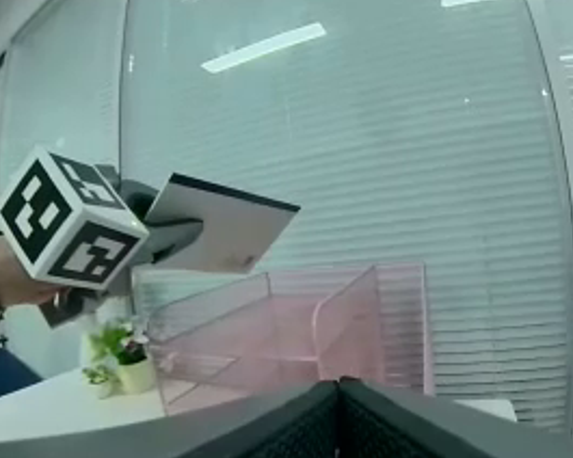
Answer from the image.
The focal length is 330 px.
The distance between the lens and the notebook near (x=217, y=219) is 37.9 centimeters.
Between pixel (x=156, y=44) and pixel (x=215, y=305), the lens is nearest to pixel (x=215, y=305).
Out of pixel (x=275, y=106) and pixel (x=50, y=238), the one further from the camera is pixel (x=275, y=106).
The picture puts pixel (x=150, y=195) at a depth of 33.7 centimeters.
From where the picture was taken, pixel (x=120, y=370) is about 74.7 centimeters away.
The actual distance between the notebook near (x=217, y=219) and pixel (x=208, y=111) is close to 50.9 centimeters.
Relative to the camera, pixel (x=208, y=111) sits at a depth of 78.8 centimeters.
